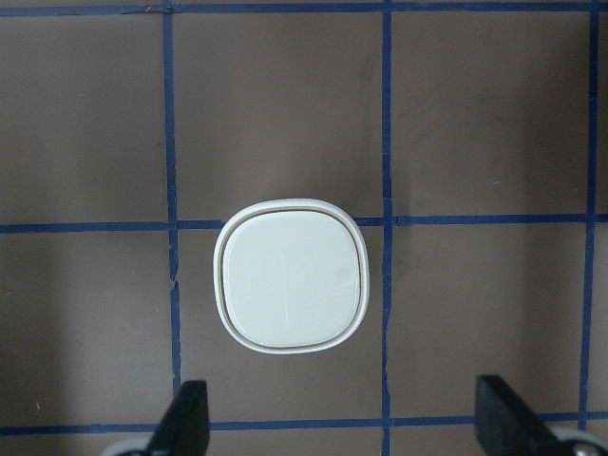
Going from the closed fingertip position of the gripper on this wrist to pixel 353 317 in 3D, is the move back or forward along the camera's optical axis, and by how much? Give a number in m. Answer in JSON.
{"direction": "forward", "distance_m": 0.218}

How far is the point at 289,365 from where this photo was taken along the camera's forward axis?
511mm

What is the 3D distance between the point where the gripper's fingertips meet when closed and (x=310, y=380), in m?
0.374

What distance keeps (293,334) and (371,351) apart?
165 mm

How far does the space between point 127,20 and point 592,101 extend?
0.525 metres

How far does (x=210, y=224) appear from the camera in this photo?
1.627ft

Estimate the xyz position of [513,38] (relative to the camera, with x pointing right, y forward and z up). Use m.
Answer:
(0.227, 0.488, 0.208)

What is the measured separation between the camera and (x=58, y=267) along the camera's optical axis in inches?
19.49

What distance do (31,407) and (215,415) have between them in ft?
0.702

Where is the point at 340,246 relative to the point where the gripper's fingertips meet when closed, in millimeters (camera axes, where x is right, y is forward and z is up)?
(15, 213, 42)

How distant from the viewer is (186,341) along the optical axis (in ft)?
1.663

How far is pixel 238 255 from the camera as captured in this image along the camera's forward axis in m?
0.373

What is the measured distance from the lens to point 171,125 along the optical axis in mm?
485

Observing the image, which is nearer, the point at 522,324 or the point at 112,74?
the point at 112,74

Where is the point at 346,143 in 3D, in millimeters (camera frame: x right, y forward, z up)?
(41, 493, 91)

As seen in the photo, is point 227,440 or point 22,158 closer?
point 22,158

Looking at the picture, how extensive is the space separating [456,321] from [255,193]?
277 millimetres

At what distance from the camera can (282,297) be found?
1.243 feet

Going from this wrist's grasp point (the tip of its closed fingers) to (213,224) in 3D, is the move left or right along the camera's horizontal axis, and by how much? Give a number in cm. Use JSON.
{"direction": "left", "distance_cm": 12.0}

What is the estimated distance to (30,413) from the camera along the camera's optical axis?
0.510 meters

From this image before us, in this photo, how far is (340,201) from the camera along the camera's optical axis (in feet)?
1.634

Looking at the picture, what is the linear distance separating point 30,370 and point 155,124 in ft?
1.047

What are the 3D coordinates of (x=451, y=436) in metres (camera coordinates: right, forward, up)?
(0.169, 0.522, -0.252)

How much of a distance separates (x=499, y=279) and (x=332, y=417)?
25.4cm
